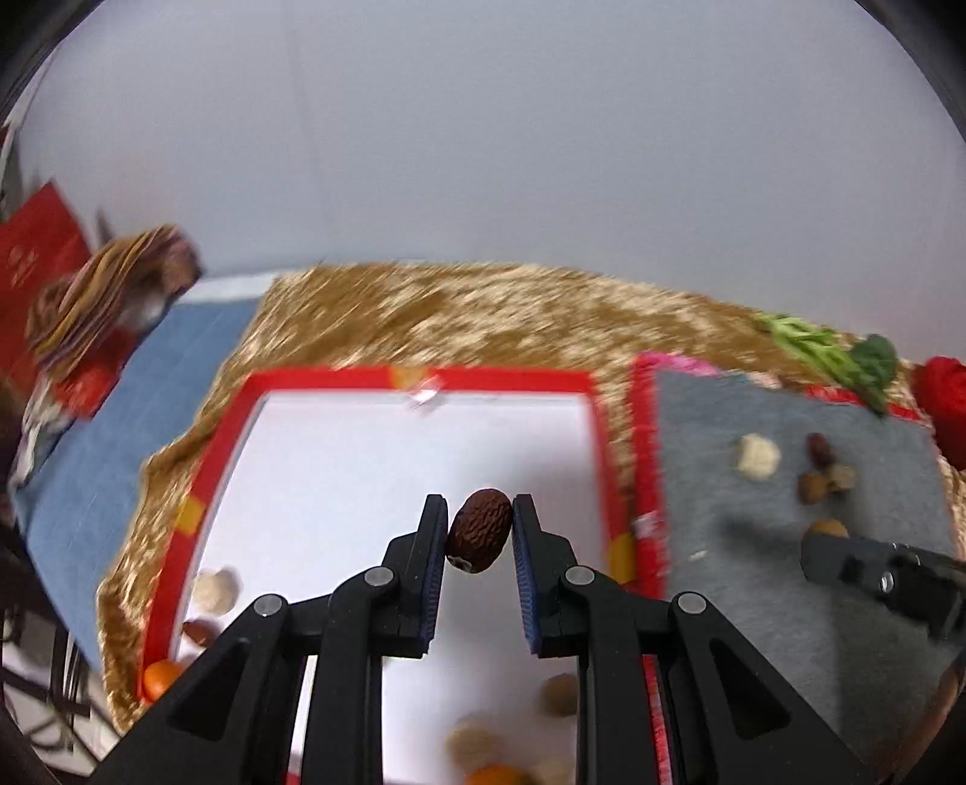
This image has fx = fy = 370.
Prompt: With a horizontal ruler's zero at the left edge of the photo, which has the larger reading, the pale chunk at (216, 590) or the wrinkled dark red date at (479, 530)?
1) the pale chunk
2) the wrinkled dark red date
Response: 2

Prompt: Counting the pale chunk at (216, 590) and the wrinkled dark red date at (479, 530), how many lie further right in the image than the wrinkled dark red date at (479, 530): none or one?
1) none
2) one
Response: 1

